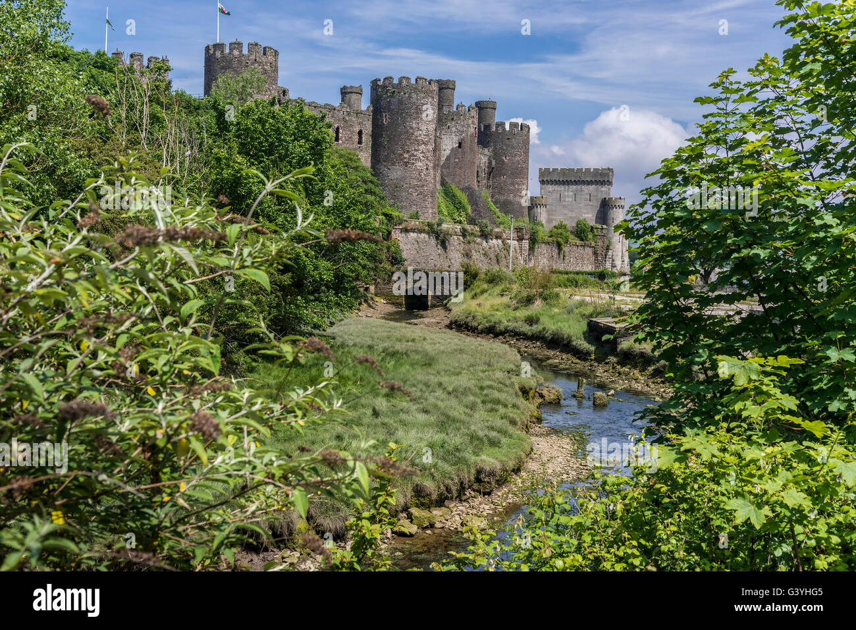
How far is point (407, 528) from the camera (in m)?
9.609
